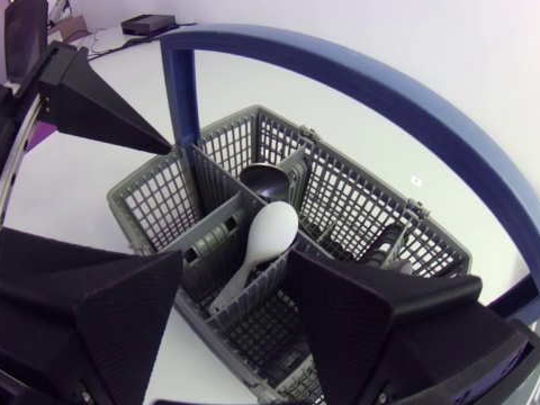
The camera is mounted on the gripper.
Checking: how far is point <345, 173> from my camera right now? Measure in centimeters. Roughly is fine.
19

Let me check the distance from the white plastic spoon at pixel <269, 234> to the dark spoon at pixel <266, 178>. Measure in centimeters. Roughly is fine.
4

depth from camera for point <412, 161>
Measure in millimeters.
364

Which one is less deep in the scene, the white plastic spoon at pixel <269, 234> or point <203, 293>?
white plastic spoon at pixel <269, 234>

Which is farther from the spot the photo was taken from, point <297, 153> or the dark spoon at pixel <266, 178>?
point <297, 153>

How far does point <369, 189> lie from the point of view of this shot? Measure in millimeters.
179

